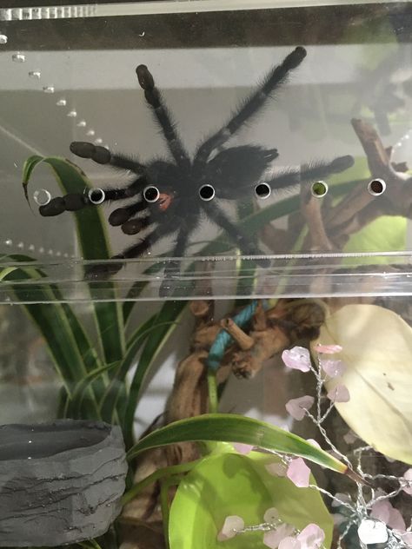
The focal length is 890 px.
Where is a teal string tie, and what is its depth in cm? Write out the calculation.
Location: (228, 338)
Edge pixels: (207, 366), (255, 300)
Apparent size = sqrt((255 - 207)**2 + (366 - 300)**2) = 82 px
True size ~ 3.6 cm
Distance from the camera = focal length * true size / apparent size = 890 * 3.6 / 82 = 39.1 cm
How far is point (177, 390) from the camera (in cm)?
39.2
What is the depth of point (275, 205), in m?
0.386
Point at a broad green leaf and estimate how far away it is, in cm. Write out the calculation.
Location: (235, 434)
Edge pixels: (145, 436), (345, 466)
Apparent size = sqrt((345 - 145)**2 + (466 - 436)**2) = 202 px
True size ~ 8.0 cm
Distance from the camera = focal length * true size / apparent size = 890 * 8.0 / 202 = 35.2 cm
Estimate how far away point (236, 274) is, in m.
0.381
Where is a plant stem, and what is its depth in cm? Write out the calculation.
Location: (156, 478)
Edge pixels: (122, 498), (202, 458)
Apparent size = sqrt((202 - 122)**2 + (498 - 458)**2) = 89 px
True size ~ 3.7 cm
Distance from the camera = focal length * true size / apparent size = 890 * 3.7 / 89 = 37.0 cm
